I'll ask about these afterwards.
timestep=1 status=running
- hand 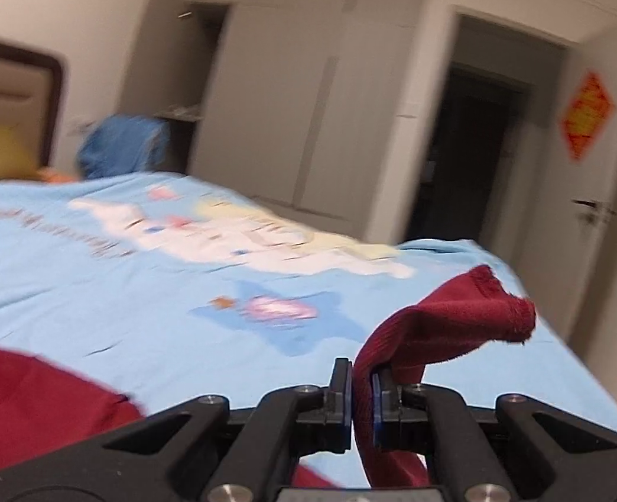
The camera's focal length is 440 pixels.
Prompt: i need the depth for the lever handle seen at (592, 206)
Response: approximately 1.74 m

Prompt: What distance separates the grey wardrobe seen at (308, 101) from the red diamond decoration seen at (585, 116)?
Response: approximately 1.70 m

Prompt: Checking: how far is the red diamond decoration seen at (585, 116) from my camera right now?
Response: approximately 1.98 m

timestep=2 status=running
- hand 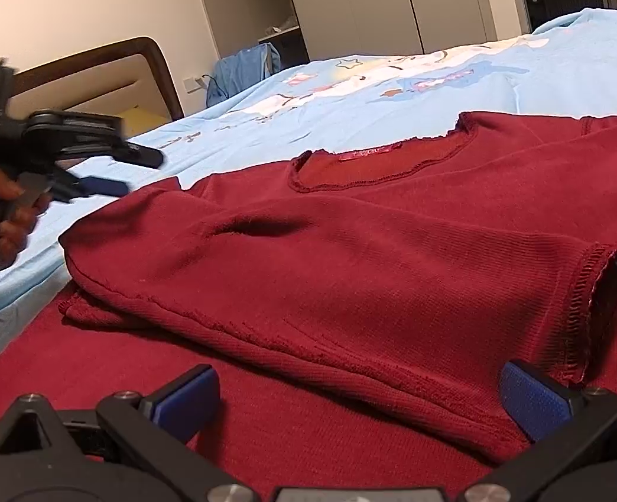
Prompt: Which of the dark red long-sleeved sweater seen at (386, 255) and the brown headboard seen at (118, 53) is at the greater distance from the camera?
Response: the brown headboard

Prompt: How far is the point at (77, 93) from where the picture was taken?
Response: approximately 1.79 m

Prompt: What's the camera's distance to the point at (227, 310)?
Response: approximately 0.19 m

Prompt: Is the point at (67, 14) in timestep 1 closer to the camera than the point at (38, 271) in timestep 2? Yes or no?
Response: no

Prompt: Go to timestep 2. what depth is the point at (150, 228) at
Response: approximately 0.30 m

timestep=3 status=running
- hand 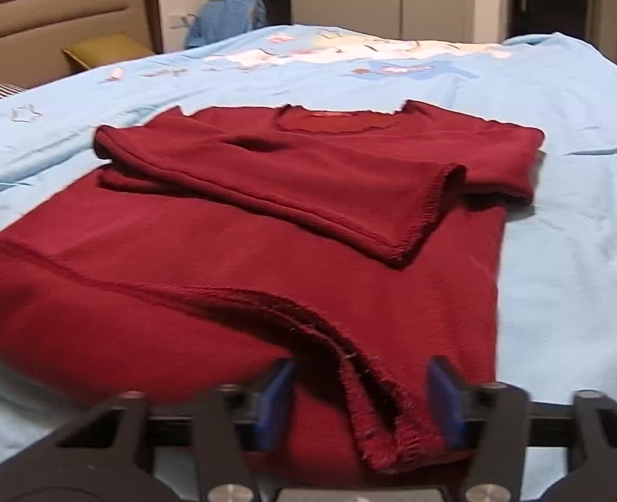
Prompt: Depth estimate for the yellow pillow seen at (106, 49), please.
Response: approximately 1.75 m

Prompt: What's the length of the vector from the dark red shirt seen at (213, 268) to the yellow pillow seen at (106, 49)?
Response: approximately 2.00 m

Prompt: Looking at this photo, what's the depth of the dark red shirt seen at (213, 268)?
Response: approximately 0.24 m

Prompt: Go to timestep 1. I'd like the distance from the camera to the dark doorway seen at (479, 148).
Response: approximately 3.99 m

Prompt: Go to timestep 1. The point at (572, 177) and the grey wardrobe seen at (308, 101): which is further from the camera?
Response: the grey wardrobe seen at (308, 101)

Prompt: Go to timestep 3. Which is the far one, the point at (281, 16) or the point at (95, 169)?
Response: the point at (281, 16)

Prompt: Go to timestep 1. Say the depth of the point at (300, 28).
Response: approximately 2.68 m

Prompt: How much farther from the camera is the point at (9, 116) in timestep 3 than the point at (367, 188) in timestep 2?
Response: 0.48 m

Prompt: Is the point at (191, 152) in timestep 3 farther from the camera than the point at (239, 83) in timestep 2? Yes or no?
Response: no

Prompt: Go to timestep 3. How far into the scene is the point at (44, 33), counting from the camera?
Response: approximately 1.57 m

